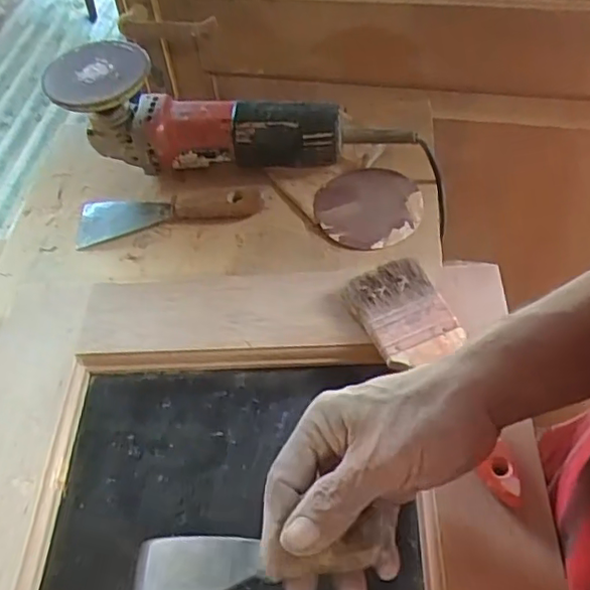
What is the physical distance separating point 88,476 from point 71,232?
0.896ft

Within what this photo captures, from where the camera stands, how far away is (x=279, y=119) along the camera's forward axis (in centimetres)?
57.9

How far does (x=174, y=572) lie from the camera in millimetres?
372

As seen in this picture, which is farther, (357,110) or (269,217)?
(357,110)

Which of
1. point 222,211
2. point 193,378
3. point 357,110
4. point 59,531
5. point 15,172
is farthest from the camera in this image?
point 15,172

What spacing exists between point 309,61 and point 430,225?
0.373 meters

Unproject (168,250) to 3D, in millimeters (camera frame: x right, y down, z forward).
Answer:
(-118, -42, 580)

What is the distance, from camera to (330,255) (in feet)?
1.818

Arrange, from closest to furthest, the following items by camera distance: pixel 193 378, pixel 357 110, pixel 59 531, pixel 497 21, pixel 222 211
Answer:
pixel 59 531
pixel 193 378
pixel 222 211
pixel 497 21
pixel 357 110

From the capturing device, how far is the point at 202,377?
0.472m

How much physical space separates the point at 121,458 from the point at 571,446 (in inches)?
12.07

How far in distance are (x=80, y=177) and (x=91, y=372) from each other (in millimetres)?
270

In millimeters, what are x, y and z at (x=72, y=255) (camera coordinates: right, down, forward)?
(-209, -37, 585)

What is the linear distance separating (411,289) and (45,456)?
0.287 meters

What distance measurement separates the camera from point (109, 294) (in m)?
0.512

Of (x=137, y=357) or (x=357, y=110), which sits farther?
(x=357, y=110)

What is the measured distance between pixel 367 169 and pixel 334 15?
0.913ft

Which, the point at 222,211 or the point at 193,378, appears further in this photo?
the point at 222,211

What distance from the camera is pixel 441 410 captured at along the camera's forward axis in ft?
1.026

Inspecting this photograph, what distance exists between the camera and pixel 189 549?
1.240ft

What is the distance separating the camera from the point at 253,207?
584 mm

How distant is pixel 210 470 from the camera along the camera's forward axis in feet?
1.409

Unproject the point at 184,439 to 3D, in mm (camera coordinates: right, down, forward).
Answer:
(-79, 104, 446)
